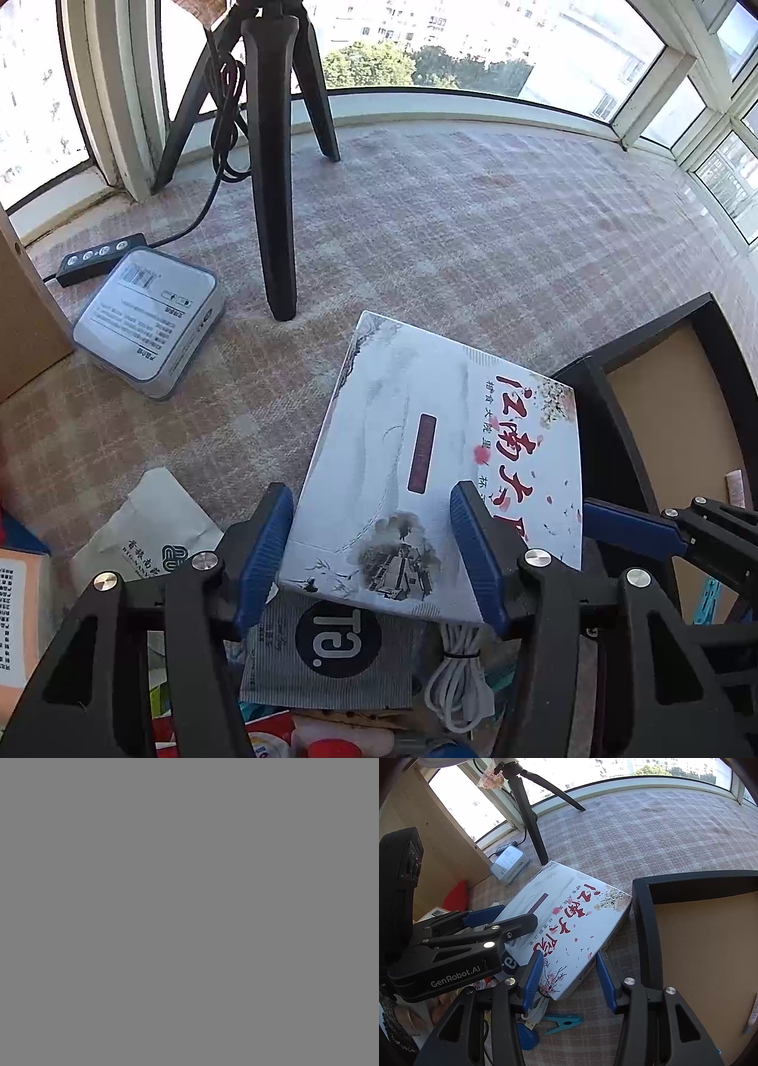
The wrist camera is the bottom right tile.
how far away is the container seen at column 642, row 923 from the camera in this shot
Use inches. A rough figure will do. about 5 in
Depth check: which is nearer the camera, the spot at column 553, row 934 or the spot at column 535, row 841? the spot at column 553, row 934
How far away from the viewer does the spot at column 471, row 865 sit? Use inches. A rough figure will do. about 10 in
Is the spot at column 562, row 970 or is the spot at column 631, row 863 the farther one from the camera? the spot at column 631, row 863
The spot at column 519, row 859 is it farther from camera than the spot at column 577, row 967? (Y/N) Y
